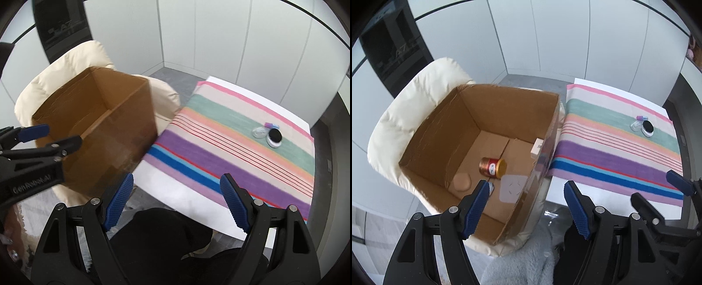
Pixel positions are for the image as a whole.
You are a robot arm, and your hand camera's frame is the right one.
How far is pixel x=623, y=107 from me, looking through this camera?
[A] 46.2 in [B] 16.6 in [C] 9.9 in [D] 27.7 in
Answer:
B
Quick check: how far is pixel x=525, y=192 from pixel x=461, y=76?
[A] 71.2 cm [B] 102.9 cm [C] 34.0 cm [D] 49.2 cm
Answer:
D
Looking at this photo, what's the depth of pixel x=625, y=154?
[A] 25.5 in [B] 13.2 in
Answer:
B
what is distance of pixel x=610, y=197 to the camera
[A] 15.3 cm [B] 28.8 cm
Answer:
B
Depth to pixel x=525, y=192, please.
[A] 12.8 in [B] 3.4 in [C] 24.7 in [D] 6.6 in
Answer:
D
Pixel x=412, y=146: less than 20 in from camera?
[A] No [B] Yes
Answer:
B
